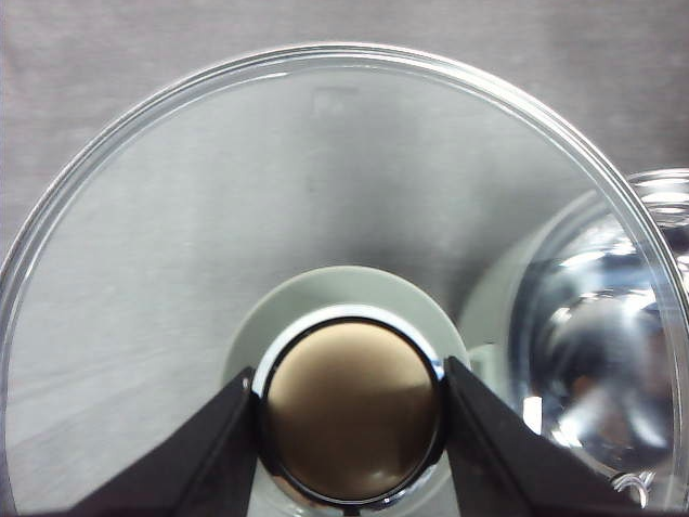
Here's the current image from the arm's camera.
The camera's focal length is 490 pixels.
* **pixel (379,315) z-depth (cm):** 11.2
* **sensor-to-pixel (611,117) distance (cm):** 46.0
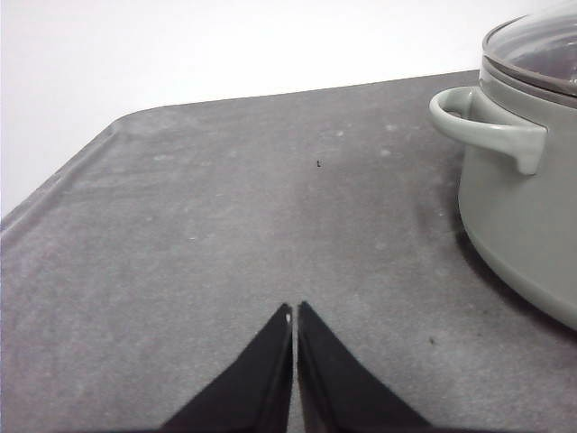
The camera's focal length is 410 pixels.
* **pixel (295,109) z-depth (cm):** 64.8
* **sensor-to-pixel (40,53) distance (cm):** 68.9
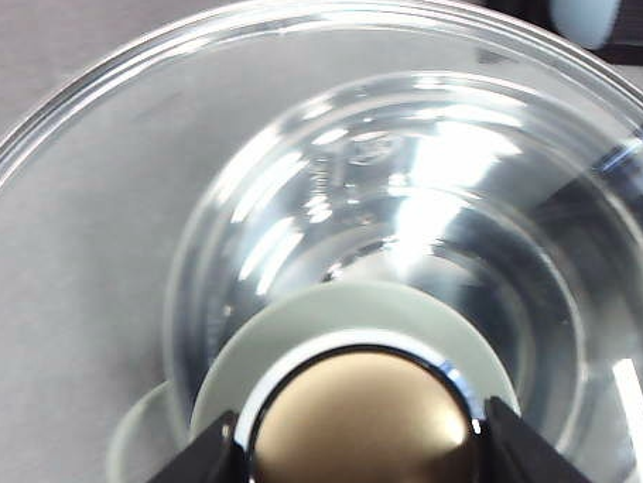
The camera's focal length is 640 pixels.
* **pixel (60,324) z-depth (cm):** 41.3
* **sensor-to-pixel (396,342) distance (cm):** 11.2
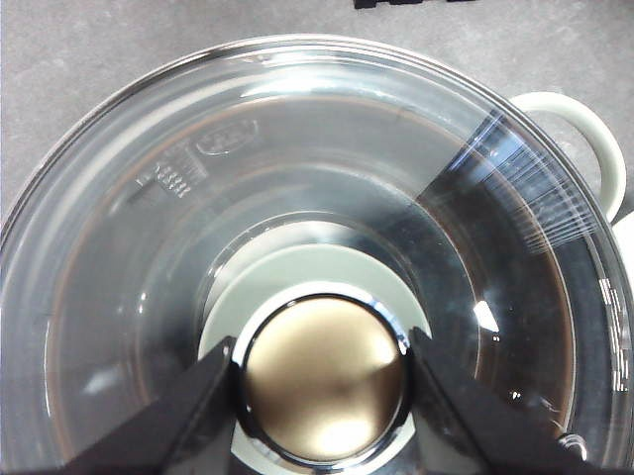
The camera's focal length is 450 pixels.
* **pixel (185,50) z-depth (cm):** 32.1
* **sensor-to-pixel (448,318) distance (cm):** 26.8
